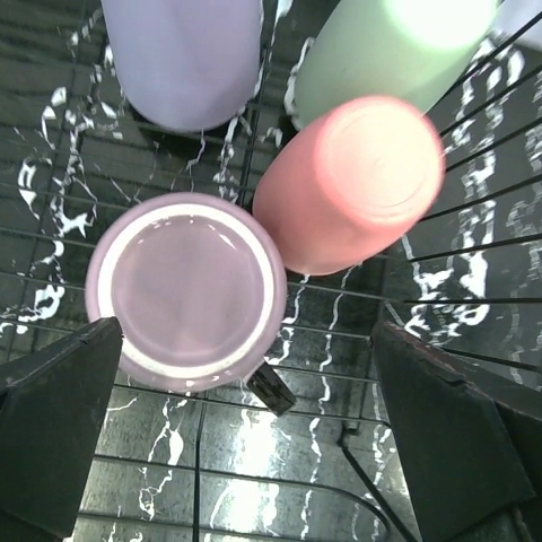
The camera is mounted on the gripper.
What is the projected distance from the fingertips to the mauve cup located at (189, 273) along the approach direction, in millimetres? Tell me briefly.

Looks like 33 mm.

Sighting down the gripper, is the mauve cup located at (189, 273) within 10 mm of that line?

No

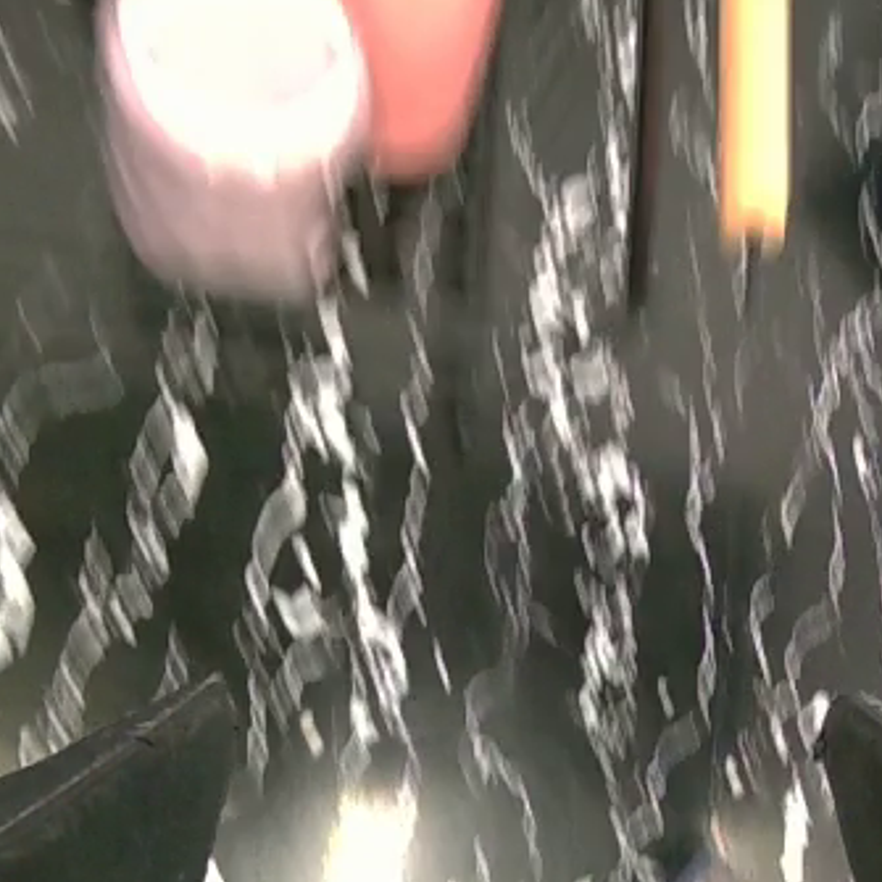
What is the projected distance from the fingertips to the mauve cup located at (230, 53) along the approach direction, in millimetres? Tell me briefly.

Looks like 254 mm.

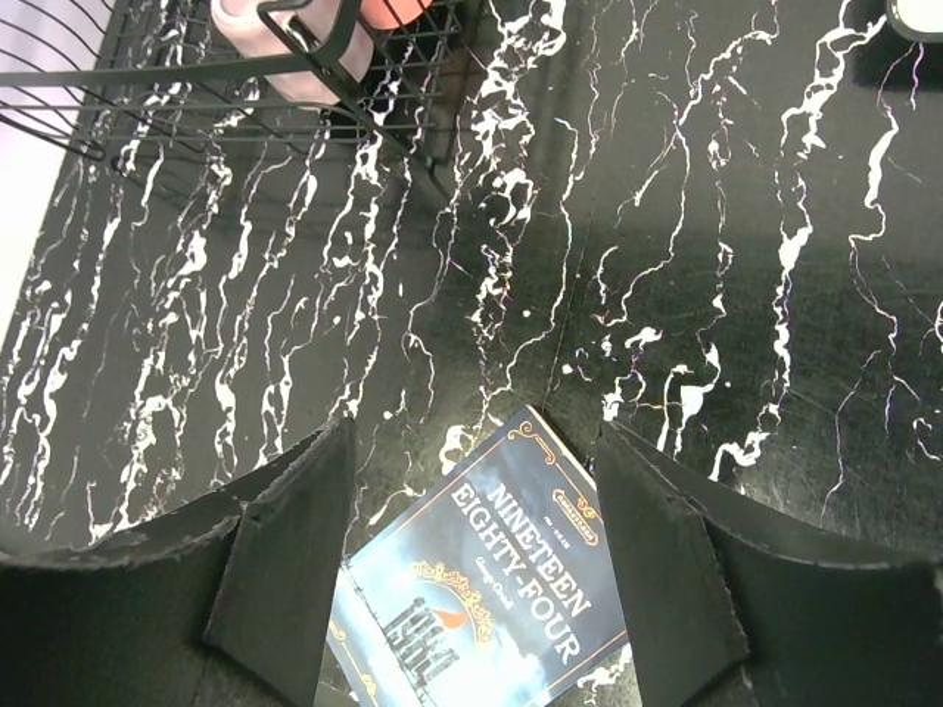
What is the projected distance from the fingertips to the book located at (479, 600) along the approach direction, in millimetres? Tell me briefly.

Looks like 35 mm.

